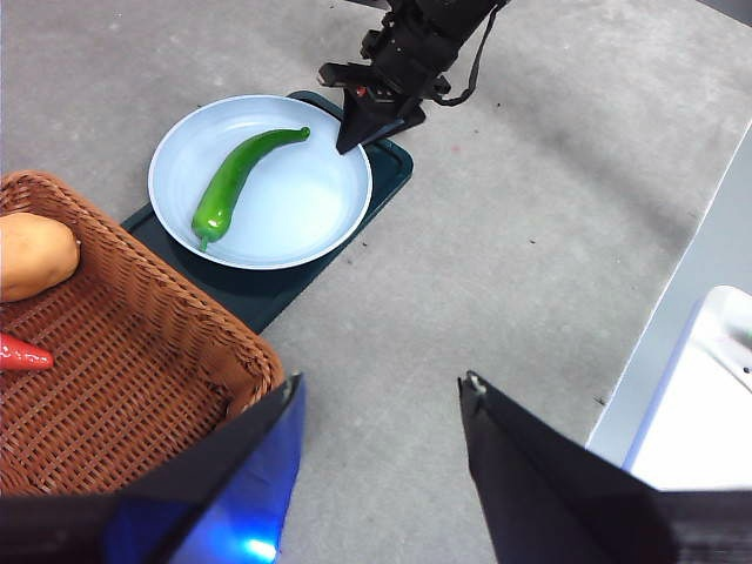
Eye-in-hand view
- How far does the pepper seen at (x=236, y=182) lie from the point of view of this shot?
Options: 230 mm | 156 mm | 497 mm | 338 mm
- 497 mm
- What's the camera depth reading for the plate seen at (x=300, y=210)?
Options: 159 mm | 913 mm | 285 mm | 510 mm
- 510 mm
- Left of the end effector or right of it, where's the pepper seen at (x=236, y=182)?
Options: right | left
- left
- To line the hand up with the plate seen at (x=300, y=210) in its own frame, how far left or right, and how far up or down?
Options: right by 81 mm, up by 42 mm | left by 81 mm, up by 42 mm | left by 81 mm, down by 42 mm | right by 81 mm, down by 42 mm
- left by 81 mm, down by 42 mm
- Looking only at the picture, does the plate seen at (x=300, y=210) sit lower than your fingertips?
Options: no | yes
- no
